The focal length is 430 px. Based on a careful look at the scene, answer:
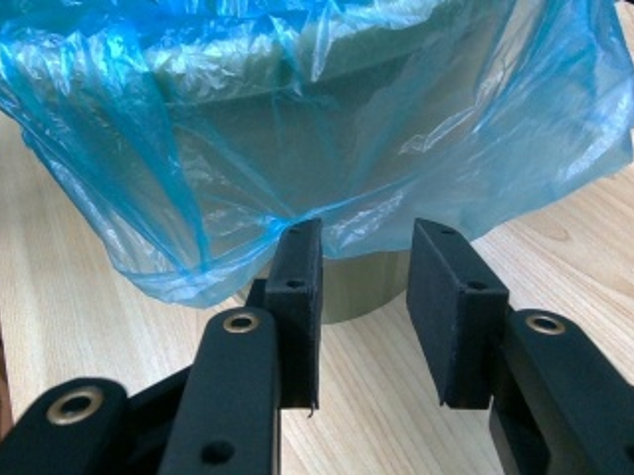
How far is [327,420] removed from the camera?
0.232m

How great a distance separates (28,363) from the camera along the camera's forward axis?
0.277 m

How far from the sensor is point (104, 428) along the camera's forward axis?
0.052 m

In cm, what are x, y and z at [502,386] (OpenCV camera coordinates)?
(3.1, 2.5, 7.0)

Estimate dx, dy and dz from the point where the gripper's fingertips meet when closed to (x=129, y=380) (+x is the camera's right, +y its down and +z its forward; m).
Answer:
(-0.124, 0.080, 0.149)

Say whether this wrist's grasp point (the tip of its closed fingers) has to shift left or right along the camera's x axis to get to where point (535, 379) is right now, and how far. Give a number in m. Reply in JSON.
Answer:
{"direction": "right", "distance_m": 0.019}

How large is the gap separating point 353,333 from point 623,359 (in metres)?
0.146

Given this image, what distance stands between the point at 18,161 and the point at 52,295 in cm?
16.8

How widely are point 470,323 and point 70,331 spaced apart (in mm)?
289

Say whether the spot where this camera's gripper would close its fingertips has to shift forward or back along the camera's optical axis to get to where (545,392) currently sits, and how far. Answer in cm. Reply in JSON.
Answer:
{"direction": "back", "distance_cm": 5.7}

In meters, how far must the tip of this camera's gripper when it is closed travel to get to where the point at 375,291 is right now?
0.141

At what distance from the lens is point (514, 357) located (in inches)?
2.60

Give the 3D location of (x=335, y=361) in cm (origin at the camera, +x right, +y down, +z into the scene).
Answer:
(1.1, 7.2, 25.0)

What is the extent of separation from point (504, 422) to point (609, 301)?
0.226m

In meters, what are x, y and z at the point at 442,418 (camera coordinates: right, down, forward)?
(0.066, 0.095, 0.224)

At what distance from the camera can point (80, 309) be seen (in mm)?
295

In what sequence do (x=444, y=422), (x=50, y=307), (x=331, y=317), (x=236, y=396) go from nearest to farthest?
(x=236, y=396), (x=444, y=422), (x=331, y=317), (x=50, y=307)

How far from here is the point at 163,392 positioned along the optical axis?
6.7cm

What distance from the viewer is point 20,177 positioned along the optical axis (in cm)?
38.4

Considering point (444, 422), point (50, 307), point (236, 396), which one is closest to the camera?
point (236, 396)

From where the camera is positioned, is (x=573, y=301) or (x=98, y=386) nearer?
(x=98, y=386)

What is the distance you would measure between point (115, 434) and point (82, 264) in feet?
0.991

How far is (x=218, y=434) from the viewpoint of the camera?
0.049 meters

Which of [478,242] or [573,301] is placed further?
[478,242]

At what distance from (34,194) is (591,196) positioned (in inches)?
17.09

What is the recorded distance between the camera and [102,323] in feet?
0.940
